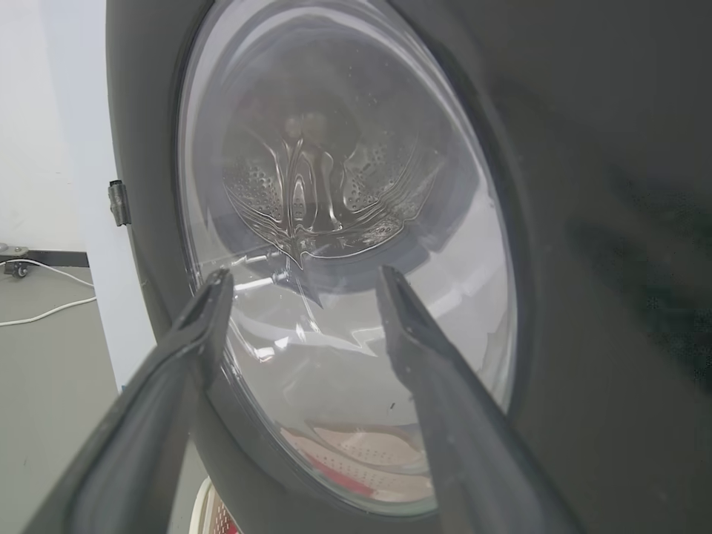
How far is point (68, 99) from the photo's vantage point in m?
0.324

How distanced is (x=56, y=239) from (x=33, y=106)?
15.03 inches

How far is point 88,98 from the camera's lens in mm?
327

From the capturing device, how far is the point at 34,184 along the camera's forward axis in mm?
883

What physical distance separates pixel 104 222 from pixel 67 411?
47.7cm

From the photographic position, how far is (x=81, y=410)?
2.081ft

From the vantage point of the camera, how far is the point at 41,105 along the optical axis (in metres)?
0.788

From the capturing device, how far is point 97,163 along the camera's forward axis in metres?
0.357

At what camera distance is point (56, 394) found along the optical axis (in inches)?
25.68

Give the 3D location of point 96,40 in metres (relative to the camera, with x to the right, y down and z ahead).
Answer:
(-0.243, -0.214, 0.303)

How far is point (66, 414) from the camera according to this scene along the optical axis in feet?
2.039

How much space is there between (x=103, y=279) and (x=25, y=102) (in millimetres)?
739

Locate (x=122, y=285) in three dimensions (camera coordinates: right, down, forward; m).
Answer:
(-0.298, 0.025, 0.436)

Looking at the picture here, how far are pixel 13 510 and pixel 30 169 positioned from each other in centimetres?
82.7

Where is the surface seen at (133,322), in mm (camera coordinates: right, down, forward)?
(-303, 76, 466)

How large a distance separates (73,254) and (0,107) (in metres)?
0.432

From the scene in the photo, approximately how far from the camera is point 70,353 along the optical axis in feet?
2.451
